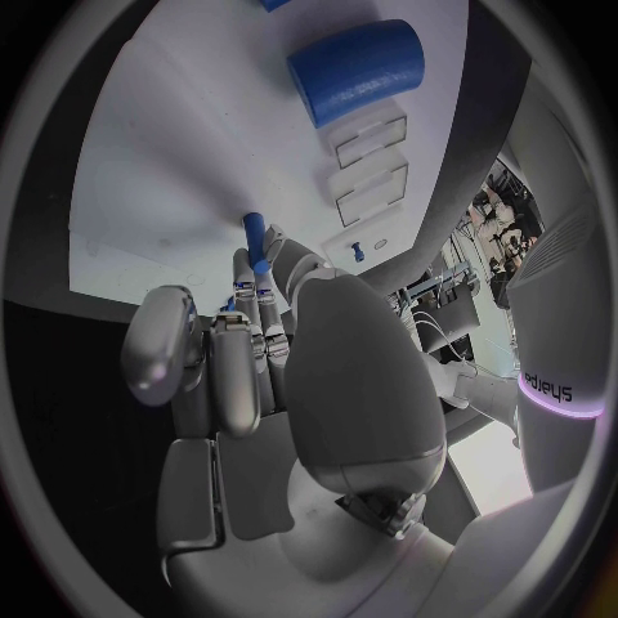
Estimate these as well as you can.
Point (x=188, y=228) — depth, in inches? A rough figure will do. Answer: 5 inches
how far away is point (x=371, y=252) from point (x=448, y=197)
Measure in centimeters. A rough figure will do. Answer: 15 centimeters
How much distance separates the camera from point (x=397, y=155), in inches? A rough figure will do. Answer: 4 inches
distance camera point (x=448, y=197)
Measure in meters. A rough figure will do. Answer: 0.20 meters
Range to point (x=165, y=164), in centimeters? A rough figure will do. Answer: 7 centimeters
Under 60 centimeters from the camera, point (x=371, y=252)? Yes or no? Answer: yes
